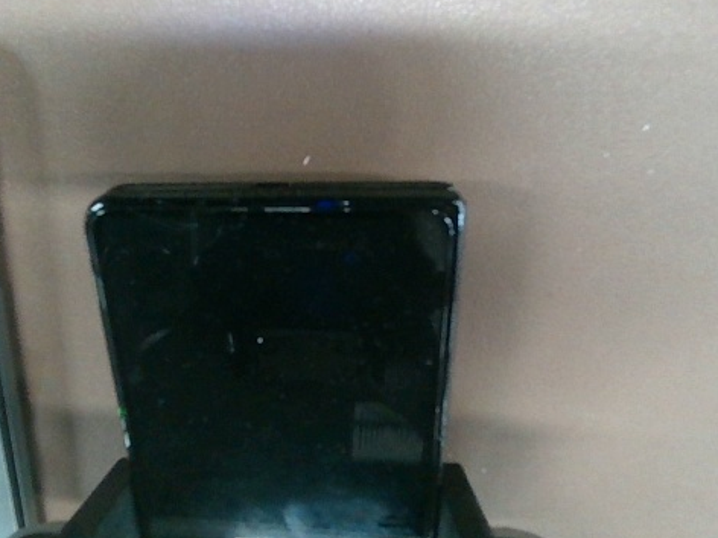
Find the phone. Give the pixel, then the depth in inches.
<282, 373>, 5 in
